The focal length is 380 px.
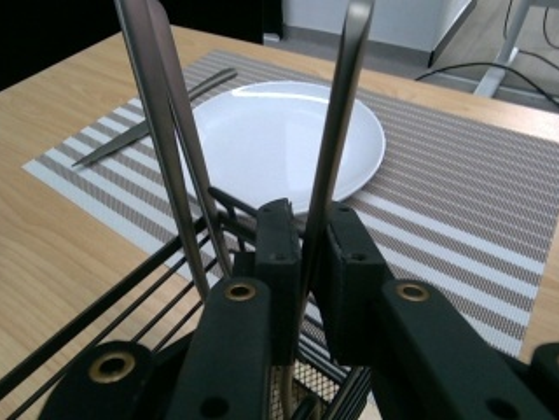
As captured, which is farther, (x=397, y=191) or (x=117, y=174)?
(x=117, y=174)

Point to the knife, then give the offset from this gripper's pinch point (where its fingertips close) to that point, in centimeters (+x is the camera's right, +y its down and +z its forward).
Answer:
[107, 147], offset (-18.3, -7.2, 27.2)

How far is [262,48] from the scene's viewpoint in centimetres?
53.5

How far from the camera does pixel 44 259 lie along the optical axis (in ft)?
0.971

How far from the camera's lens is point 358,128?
0.371 m

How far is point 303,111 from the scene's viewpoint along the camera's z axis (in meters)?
0.407

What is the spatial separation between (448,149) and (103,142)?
1.147 ft

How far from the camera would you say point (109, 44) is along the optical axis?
1.898ft

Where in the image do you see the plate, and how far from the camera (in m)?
(285,139), 0.379 m

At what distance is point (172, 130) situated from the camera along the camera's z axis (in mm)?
136

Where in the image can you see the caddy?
(100, 296)

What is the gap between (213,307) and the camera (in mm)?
65

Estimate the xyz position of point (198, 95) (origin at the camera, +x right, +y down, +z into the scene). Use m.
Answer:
(-0.097, -0.137, 0.450)

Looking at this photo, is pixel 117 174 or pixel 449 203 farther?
pixel 117 174

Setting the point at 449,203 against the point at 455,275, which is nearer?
the point at 455,275

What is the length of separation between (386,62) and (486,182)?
1.576 m

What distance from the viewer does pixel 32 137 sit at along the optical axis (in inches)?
16.36

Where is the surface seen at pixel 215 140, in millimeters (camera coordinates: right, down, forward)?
(-65, -70, 382)

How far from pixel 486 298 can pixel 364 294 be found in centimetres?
21.9

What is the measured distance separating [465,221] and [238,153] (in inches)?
8.19

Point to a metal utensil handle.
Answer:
[336, 132]
